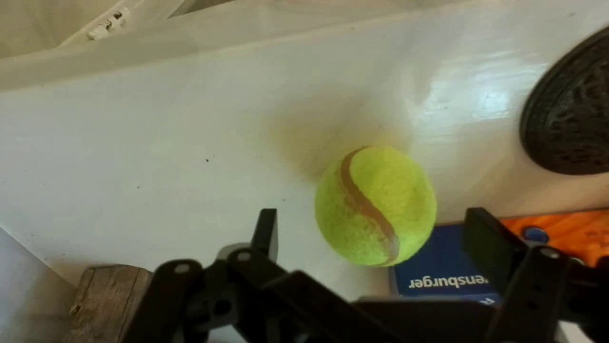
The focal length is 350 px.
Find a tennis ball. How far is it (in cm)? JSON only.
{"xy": [375, 199], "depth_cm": 15.7}
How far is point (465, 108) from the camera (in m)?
0.18
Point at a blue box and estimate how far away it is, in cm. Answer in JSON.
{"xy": [438, 273], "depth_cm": 21.3}
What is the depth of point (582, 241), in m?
0.21
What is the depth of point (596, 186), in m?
0.21
